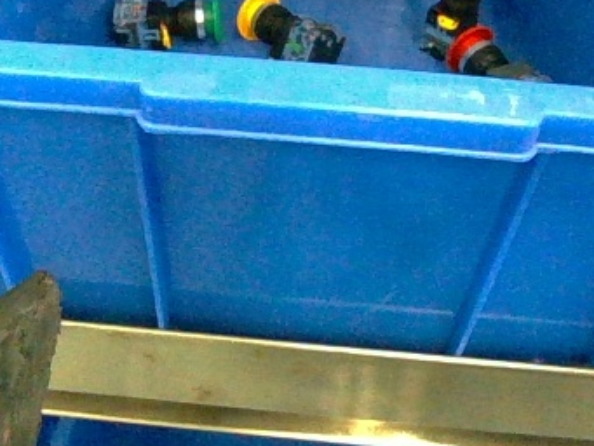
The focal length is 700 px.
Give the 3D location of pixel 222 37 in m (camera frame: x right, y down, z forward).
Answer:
(-0.057, -0.140, 0.514)

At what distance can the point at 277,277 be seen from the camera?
28.7 centimetres

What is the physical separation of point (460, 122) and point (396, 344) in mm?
148

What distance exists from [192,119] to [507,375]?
0.180m

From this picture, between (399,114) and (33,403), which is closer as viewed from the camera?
(33,403)

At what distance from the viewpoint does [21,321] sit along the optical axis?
0.087 metres

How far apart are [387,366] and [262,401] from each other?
0.065m

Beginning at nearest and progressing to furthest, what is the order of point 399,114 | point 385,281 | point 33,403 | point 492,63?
point 33,403
point 399,114
point 385,281
point 492,63

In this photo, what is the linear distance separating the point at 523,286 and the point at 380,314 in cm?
6.0

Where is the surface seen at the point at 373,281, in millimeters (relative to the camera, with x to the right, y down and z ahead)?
(31, 23, 285)

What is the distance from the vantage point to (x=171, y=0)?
0.547 m

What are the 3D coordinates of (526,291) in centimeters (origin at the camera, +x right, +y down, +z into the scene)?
(9.2, 2.7, 28.4)

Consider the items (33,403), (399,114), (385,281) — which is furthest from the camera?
(385,281)

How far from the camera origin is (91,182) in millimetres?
248

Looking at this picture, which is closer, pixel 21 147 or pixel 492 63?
pixel 21 147

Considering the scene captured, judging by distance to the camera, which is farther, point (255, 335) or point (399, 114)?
point (255, 335)

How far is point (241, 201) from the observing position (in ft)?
0.821

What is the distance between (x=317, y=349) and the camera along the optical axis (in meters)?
0.299

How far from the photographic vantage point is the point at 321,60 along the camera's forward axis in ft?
1.522

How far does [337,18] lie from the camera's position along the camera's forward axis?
54.2 centimetres

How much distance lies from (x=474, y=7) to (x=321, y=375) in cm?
31.6

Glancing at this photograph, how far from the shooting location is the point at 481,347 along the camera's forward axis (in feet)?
1.045

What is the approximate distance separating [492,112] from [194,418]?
21.3cm
